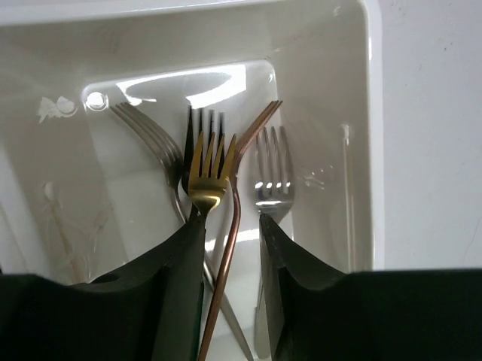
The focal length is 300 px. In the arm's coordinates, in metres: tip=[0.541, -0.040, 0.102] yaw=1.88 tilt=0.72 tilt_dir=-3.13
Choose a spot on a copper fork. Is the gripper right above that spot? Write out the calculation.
Copper fork: pixel (235, 188)
Where the gripper would land: (222, 207)
Offset right in the image ≈ 0.015 m
Offset up in the image ≈ 0.005 m
Image right, in the arm's axes = (cos(yaw), sin(yaw)) = (cos(1.88), sin(1.88)) = (-0.304, 0.953)
Image up, in the arm's axes = (-sin(yaw), cos(yaw)) = (-0.953, -0.304)
Move = offset right * image right + offset up * image up = 0.015 * (-0.304, 0.953) + 0.005 * (-0.953, -0.304) = (-0.009, 0.013) m
Goal = tip + move = (0.541, -0.040) + (-0.009, 0.013) = (0.532, -0.027) m
Length of the move = sqrt((-0.009)^2 + 0.013^2) = 0.016 m
Lined up (within 0.02 m)? 0.016 < 0.02, so yes
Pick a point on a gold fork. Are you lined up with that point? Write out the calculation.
Gold fork: pixel (205, 180)
Where the gripper would land: (222, 207)
Offset right in the image ≈ -0.009 m
Offset up in the image ≈ 0.015 m
Image right, in the arm's axes = (cos(yaw), sin(yaw)) = (cos(1.88), sin(1.88)) = (-0.304, 0.953)
Image up, in the arm's axes = (-sin(yaw), cos(yaw)) = (-0.953, -0.304)
Move = offset right * image right + offset up * image up = -0.009 * (-0.304, 0.953) + 0.015 * (-0.953, -0.304) = (-0.012, -0.013) m
Goal = tip + move = (0.541, -0.040) + (-0.012, -0.013) = (0.529, -0.053) m
Length of the move = sqrt((-0.012)^2 + (-0.013)^2) = 0.018 m
Lined up (within 0.02 m)? 0.018 < 0.02, so yes
